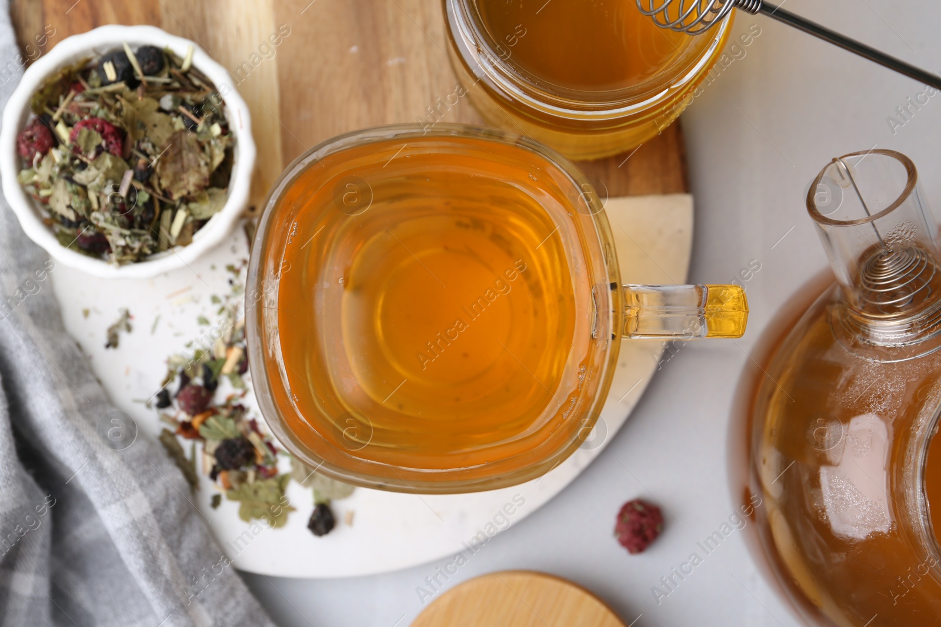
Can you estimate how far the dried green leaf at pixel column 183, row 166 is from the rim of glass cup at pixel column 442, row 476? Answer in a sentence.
The dried green leaf at pixel column 183, row 166 lies at a distance from the rim of glass cup at pixel column 442, row 476 of about 4.6 inches.
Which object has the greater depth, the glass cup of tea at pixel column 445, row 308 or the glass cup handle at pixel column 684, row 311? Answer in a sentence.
Of the glass cup of tea at pixel column 445, row 308 and the glass cup handle at pixel column 684, row 311, the one with the larger depth is the glass cup of tea.
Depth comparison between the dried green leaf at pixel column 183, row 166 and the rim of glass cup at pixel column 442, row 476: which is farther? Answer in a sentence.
In this photo, of the dried green leaf at pixel column 183, row 166 and the rim of glass cup at pixel column 442, row 476, the more distant one is the dried green leaf.
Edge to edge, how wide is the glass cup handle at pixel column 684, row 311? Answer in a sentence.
The physical width of the glass cup handle at pixel column 684, row 311 comes out to 0.5 inches.
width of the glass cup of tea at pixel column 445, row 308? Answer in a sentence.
Measured across, the glass cup of tea at pixel column 445, row 308 comes to 3.7 inches.
